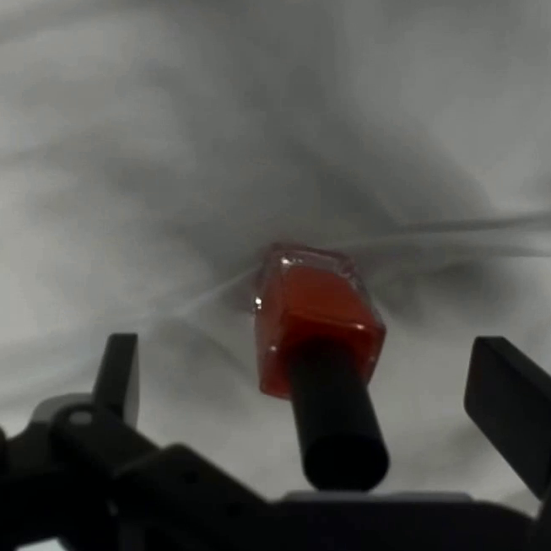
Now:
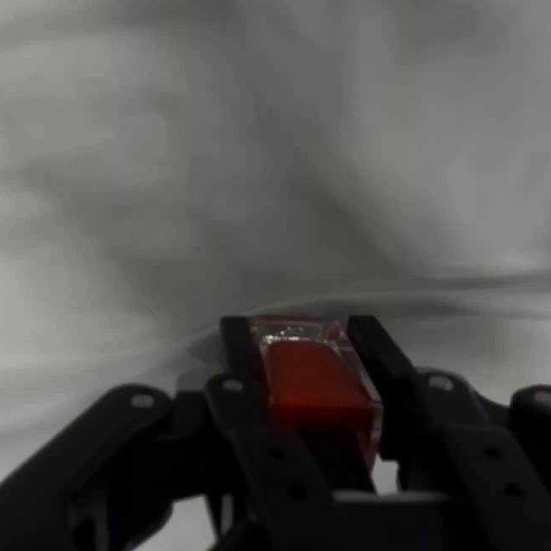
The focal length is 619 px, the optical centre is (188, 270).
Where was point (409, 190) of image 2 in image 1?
[405, 144]
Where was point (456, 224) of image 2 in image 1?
[452, 173]
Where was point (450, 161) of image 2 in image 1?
[443, 114]
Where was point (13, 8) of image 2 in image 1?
[24, 0]
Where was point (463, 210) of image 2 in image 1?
[458, 160]
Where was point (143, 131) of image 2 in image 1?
[151, 106]
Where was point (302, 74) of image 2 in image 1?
[297, 41]
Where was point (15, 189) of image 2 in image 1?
[38, 168]
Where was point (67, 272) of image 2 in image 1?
[91, 241]
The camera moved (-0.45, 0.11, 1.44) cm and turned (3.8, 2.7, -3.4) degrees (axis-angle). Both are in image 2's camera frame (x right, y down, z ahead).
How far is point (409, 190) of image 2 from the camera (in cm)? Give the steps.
Same point in image 1: (405, 144)
Lens distortion: small
With the camera's turn undone = (405, 144) rotated by (-3.8, -2.7, 3.4) degrees = (376, 200)
Parallax in x = 376 - 409 = -33 px
Pixels from centre = 376 - 188 = 188 px
Depth = (focal length * move right - pixels from centre * move ahead) / parallax = (619 * (-0.45) - 188 * 1.44) / (-33) = (-278.55 - 270.72) / (-33) = -549.27 / (-33) = 16.6 cm
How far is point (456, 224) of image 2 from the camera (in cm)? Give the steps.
Same point in image 1: (452, 173)
Lens distortion: small
With the camera's turn undone = (452, 173) rotated by (-3.8, -2.7, 3.4) degrees = (420, 231)
Parallax in x = 420 - 456 = -36 px
Pixels from centre = 420 - 188 = 232 px
Depth = (focal length * move right - pixels from centre * move ahead) / parallax = (619 * (-0.45) - 232 * 1.44) / (-36) = (-278.55 - 334.08) / (-36) = -612.63 / (-36) = 17.0 cm
